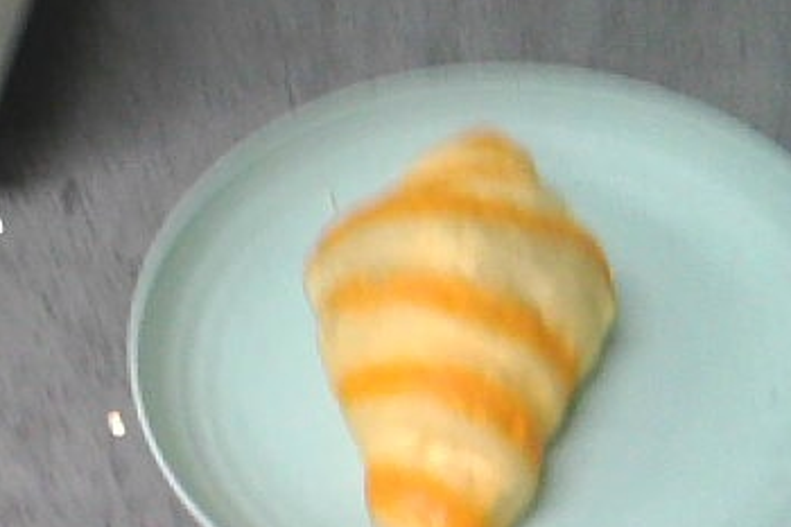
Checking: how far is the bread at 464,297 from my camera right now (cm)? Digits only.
28.5

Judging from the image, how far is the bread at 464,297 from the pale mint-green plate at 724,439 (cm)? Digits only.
8.3

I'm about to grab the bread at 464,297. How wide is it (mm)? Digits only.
78

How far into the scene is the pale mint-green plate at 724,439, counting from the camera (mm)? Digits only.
300

